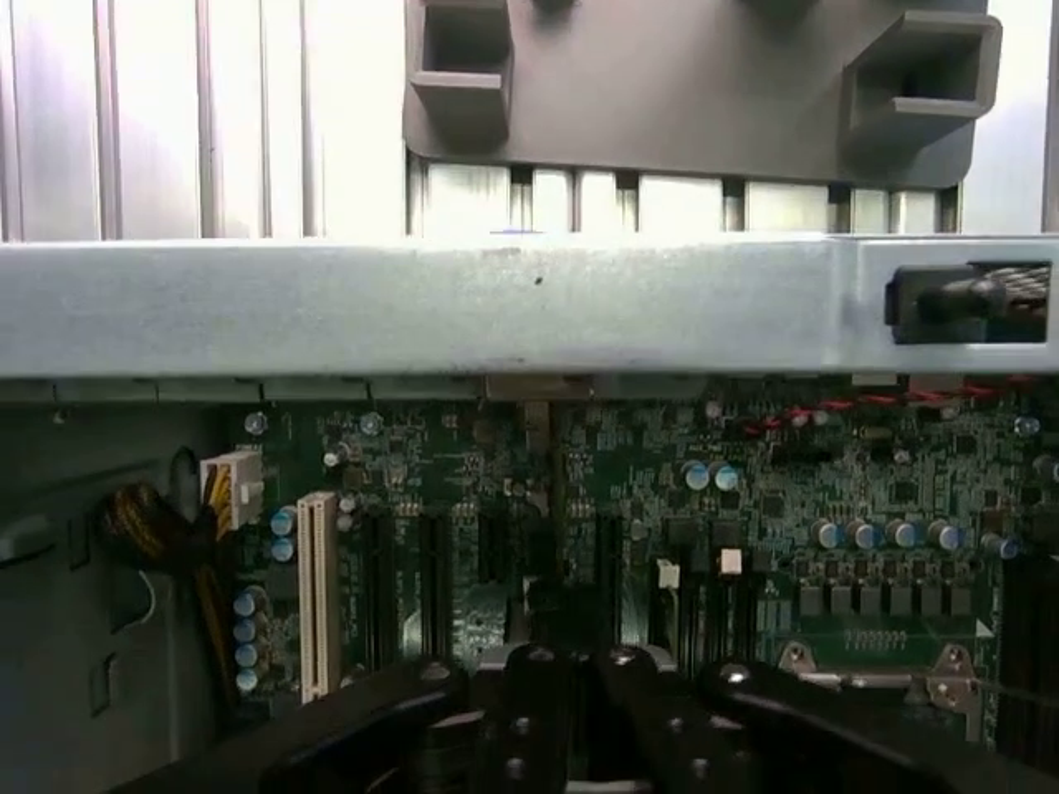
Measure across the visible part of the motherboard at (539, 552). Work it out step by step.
Real size ≈ 27.0 cm
Opposite edges: (239, 546), (1000, 562)
Apparent size = √((1000 − 239)² + (562 − 546)²) = 761 px
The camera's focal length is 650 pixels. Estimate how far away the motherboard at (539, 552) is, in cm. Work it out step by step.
Depth = focal length × real size ÷ apparent size = 650 × 27.0 ÷ 761 = 23.1 cm
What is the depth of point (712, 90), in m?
0.23
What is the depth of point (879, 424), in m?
0.23
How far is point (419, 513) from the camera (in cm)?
23.0
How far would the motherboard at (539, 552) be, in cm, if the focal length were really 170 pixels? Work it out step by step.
Depth = focal length × real size ÷ apparent size = 170 × 27.0 ÷ 761 = 6.0 cm
